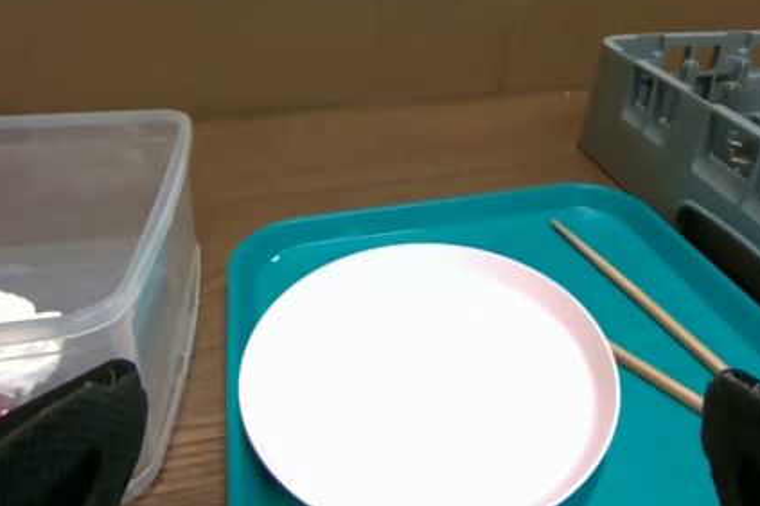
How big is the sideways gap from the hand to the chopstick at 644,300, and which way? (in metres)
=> right by 0.135
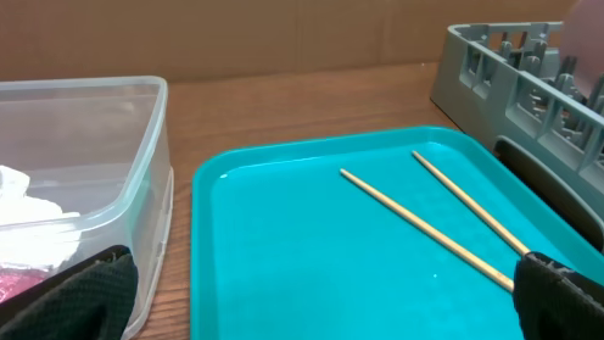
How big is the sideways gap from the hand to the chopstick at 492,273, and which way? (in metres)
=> right by 0.126
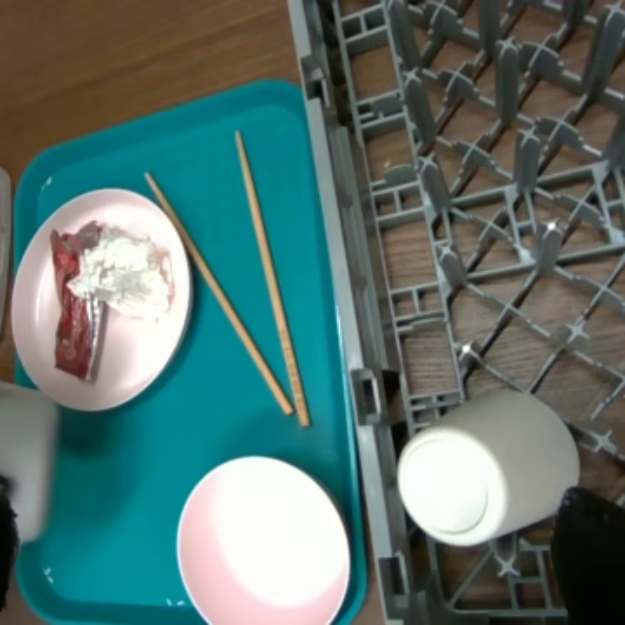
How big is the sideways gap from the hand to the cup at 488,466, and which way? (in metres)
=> right by 0.093
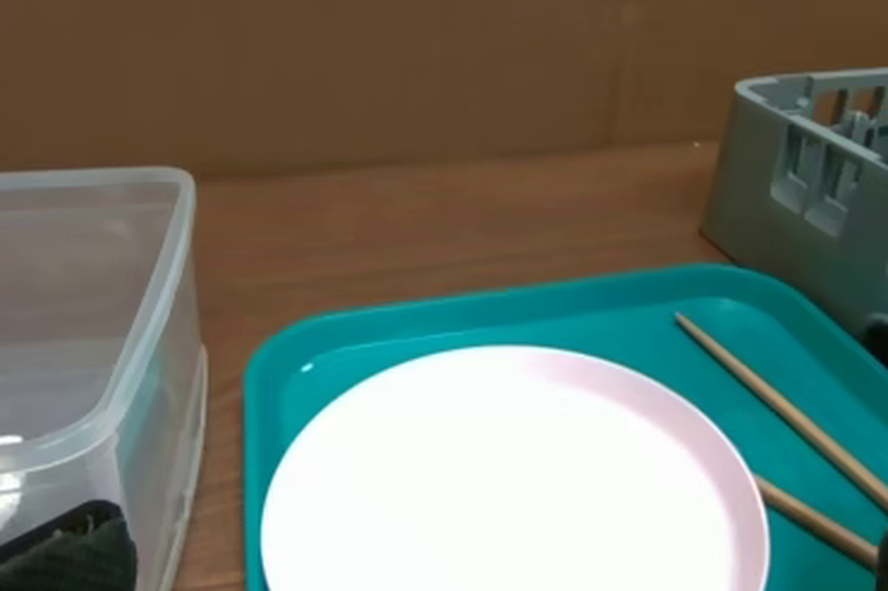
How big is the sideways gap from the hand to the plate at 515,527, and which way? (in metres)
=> right by 0.003
